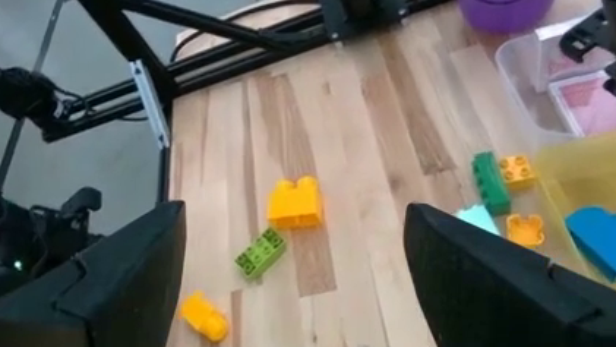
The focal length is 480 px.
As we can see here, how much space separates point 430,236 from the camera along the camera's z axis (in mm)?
97

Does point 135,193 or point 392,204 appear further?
point 135,193

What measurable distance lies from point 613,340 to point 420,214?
1.87 inches

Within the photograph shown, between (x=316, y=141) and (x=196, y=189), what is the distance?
0.634 ft

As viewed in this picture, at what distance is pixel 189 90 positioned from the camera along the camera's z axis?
0.827 meters

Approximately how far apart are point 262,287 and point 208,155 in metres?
0.241

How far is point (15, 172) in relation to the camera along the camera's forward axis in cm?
224.8

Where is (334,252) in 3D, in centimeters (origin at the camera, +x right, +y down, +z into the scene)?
(3.0, 9.4, 59.0)

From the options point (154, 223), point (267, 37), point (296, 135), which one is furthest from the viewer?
point (267, 37)

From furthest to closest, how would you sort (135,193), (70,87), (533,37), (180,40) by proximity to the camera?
(70,87), (135,193), (180,40), (533,37)

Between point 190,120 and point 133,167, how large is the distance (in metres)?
1.353

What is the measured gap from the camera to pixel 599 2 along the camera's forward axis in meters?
0.665

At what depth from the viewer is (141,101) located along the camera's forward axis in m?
0.832

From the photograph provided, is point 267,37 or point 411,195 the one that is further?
point 267,37

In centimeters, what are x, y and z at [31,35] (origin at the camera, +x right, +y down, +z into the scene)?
(-185.5, -92.0, 293.2)

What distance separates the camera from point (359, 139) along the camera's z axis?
0.666m

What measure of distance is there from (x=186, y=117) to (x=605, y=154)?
585 mm

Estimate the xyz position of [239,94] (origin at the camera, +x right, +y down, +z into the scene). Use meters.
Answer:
(-0.117, -0.133, 0.786)

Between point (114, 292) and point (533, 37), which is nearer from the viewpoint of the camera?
point (114, 292)

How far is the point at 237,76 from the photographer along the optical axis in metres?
0.812

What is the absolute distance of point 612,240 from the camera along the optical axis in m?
0.475

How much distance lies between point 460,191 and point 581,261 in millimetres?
137

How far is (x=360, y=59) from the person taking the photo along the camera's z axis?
74.4 centimetres
